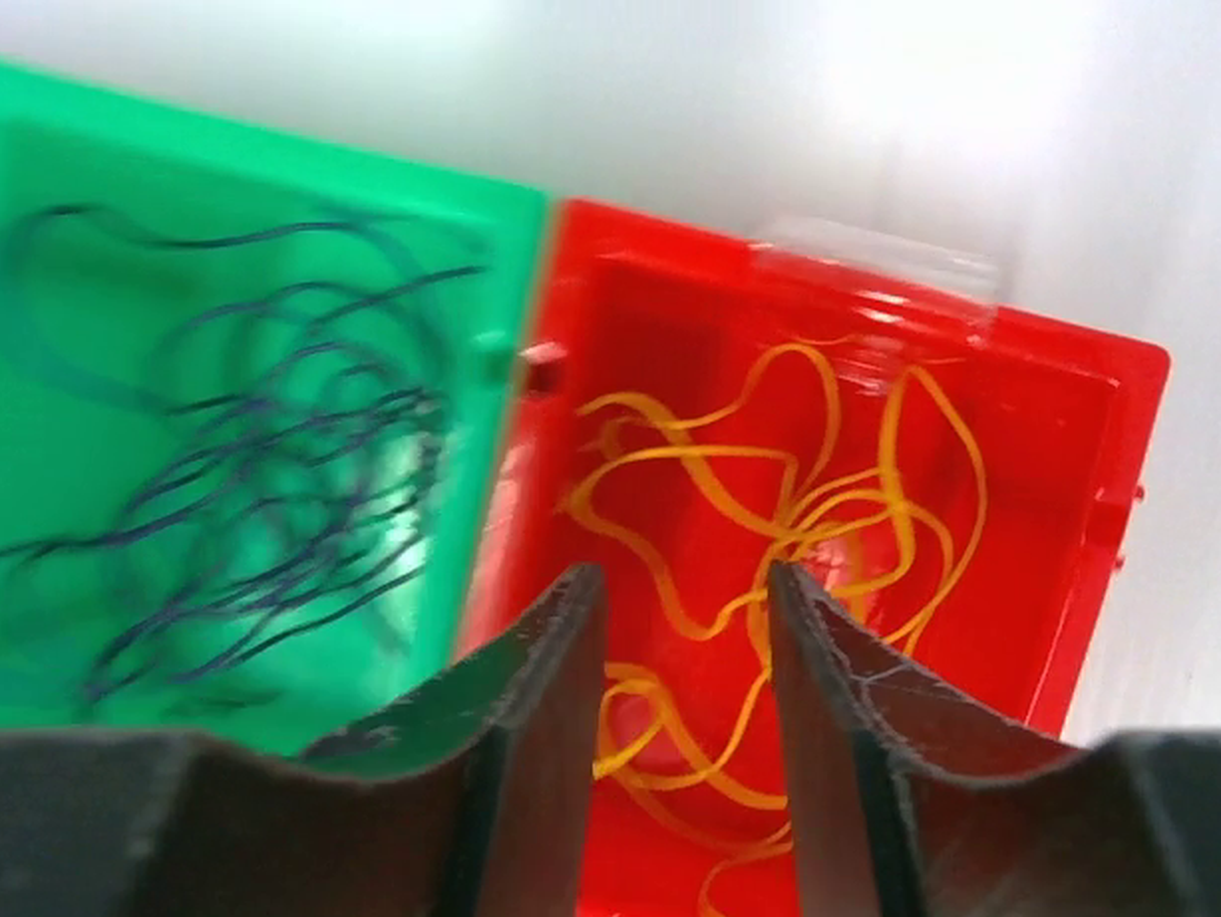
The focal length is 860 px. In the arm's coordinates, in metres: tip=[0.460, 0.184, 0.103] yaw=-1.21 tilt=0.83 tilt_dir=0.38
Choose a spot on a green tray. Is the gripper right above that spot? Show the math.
Green tray: at (30, 456)
Going straight down, the gripper lands at: (695, 520)
Error right in the picture ≈ -0.149 m
Error up in the picture ≈ 0.020 m
Picture right, in the arm's axes = (cos(yaw), sin(yaw)) = (cos(-1.21), sin(-1.21)) = (0.353, -0.936)
Picture up, in the arm's axes = (-sin(yaw), cos(yaw)) = (0.936, 0.353)
Move = error right × picture right + error up × picture up = -0.149 × (0.353, -0.936) + 0.020 × (0.936, 0.353) = (-0.034, 0.147) m
New position = tip + move = (0.460, 0.184) + (-0.034, 0.147) = (0.426, 0.331) m
Length of the move = √((-0.034)² + 0.147²) = 0.151 m
Lined up (within 0.02 m)? 0.151 ≥ 0.02, so no
